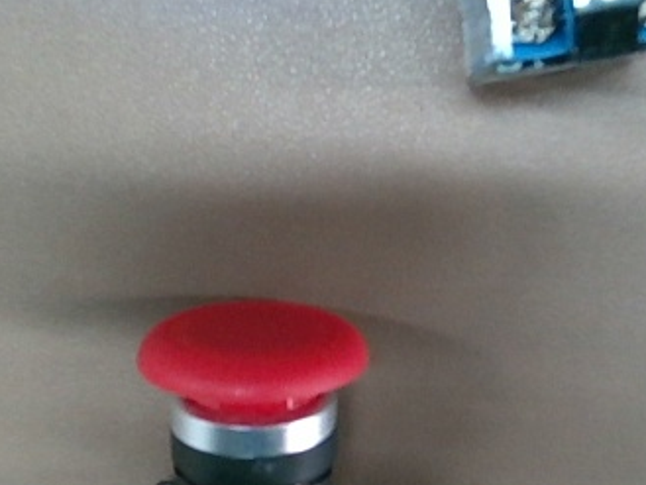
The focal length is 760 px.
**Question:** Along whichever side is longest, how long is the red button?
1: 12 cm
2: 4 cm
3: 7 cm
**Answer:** 2

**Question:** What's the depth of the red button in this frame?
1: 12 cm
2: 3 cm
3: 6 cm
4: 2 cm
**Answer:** 1

